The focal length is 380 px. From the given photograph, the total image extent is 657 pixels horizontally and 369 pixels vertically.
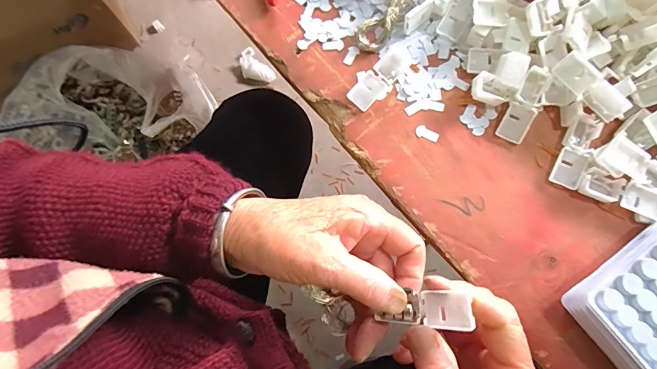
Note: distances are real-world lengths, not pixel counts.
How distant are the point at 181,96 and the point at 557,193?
0.694m

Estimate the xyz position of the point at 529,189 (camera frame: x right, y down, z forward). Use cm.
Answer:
(14.8, 0.3, 27.8)

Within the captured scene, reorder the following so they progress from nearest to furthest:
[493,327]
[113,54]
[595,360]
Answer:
[493,327] < [595,360] < [113,54]

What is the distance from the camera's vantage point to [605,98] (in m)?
0.269

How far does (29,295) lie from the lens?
17.2cm

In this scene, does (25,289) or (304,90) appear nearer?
(25,289)

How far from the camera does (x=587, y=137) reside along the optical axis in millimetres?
284

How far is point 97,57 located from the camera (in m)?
0.740

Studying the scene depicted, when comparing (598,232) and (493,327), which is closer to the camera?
(493,327)

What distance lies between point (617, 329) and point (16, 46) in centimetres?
107.6

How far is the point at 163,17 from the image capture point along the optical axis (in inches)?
37.78

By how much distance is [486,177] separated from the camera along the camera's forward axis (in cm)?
28.1

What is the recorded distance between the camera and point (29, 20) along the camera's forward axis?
2.519 feet

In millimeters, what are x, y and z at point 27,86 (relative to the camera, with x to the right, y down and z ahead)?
(-582, -190, 729)

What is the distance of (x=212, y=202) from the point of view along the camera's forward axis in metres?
0.213

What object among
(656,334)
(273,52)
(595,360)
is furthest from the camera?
(273,52)

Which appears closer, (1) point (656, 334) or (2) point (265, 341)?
(1) point (656, 334)

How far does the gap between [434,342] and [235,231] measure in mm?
123

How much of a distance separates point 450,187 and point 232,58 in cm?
78.7

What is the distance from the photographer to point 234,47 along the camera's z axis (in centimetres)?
92.6

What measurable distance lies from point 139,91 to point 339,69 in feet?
2.041

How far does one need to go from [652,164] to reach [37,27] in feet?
3.380

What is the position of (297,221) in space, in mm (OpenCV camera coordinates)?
(-17, 20, 208)
